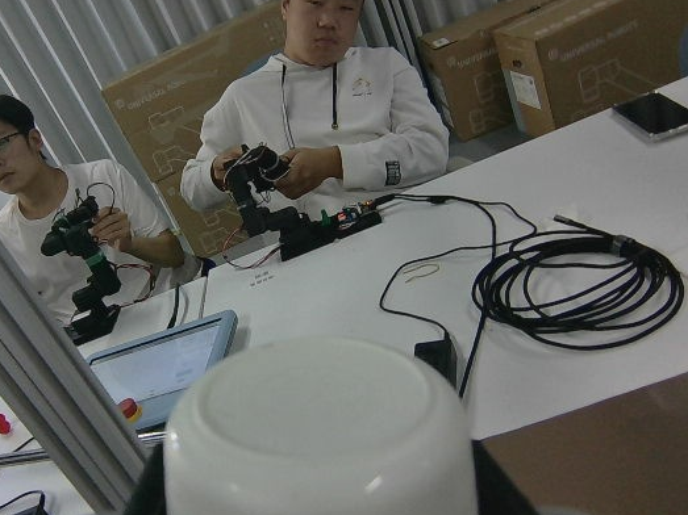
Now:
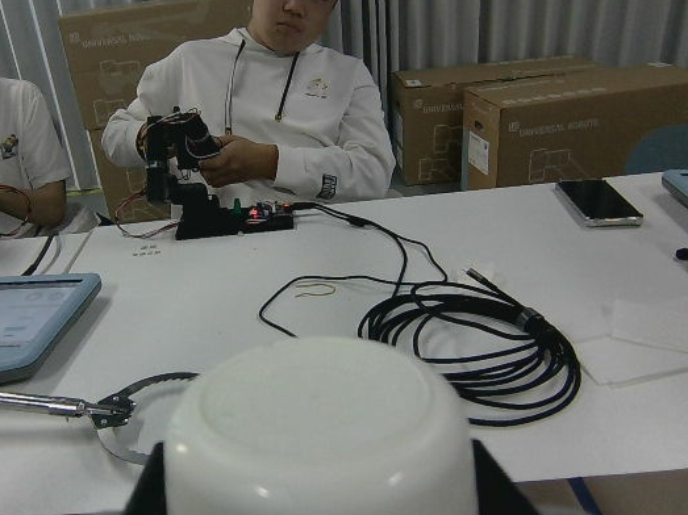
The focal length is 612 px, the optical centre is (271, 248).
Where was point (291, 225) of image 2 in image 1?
[379, 220]
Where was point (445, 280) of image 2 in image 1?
[535, 231]
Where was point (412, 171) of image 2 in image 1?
[465, 127]
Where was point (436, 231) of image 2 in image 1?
[512, 188]
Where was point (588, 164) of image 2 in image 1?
[640, 68]
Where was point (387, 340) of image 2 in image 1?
[500, 298]
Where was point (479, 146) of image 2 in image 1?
[524, 83]
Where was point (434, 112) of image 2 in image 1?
[470, 64]
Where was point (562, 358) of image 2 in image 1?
[662, 271]
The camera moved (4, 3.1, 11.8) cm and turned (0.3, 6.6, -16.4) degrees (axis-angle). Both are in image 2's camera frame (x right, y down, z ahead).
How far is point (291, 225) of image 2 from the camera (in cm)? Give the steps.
Match in image 1: (379, 220)
Lens distortion: small
With the camera's turn undone = (379, 220) rotated by (-0.3, -6.6, 16.4) degrees = (311, 245)
Parallax in x = 311 - 291 = 20 px
Pixels from centre = 311 - 271 = 40 px
Depth = (focal length × move right - pixels from centre × move ahead) / parallax = (612 × 4 - 40 × 11.8) / 20 = (2448 - 472) / 20 = 1976 / 20 = 98.8 cm
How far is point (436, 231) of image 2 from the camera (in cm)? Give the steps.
Match in image 1: (512, 188)
Lens distortion: small
With the camera's turn undone = (512, 188) rotated by (-0.3, -6.6, 16.4) degrees = (441, 251)
Parallax in y = 251 - 231 = 20 px
Pixels from centre = 251 - 248 = 3 px
Depth = (focal length × move down - pixels from centre × move ahead) / parallax = (612 × 3.1 - 3 × 11.8) / 20 = (1897.2 - 35.4) / 20 = 1861.8 / 20 = 93.1 cm
